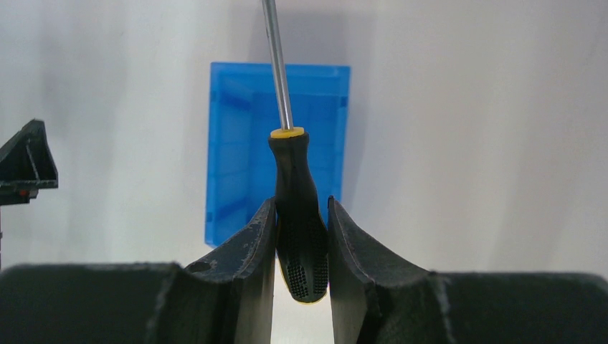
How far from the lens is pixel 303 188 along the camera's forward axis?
0.13 metres

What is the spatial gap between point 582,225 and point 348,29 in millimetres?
403

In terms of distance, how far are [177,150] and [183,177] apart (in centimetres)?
4.1

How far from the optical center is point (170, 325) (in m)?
0.04

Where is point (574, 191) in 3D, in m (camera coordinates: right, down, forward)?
(0.348, 0.025, 0.397)

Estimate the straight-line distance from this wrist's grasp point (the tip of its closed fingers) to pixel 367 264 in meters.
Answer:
0.08

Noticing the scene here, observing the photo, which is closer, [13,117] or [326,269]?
[326,269]

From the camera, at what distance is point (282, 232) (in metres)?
0.13

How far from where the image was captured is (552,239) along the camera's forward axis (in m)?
0.41

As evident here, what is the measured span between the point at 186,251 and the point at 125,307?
0.49m

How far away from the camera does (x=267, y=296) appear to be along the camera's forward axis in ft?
0.31

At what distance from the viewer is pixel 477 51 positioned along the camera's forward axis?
1.306ft

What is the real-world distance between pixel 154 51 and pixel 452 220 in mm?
495

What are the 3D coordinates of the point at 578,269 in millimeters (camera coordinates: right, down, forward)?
(359, 128, 404)

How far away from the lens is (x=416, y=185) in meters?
0.42

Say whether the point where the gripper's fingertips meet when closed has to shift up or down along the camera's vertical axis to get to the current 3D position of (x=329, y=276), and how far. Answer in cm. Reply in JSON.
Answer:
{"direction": "down", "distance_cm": 2.6}

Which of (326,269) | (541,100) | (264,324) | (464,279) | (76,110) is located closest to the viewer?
(464,279)

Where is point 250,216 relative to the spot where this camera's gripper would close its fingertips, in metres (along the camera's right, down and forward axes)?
(-0.081, 0.048, 0.307)

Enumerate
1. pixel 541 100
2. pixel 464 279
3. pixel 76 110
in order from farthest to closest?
pixel 76 110
pixel 541 100
pixel 464 279

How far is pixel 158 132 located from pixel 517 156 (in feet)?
1.67

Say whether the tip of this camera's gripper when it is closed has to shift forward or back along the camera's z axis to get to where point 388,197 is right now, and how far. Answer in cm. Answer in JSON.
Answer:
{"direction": "forward", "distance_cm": 28.0}

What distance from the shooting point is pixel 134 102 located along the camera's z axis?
470mm

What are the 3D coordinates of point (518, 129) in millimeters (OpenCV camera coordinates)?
(277, -56, 399)

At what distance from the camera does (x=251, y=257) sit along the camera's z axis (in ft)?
0.27

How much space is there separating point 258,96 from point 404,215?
0.26 m

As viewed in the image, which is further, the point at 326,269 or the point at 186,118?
the point at 186,118

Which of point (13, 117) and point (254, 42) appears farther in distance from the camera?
point (13, 117)
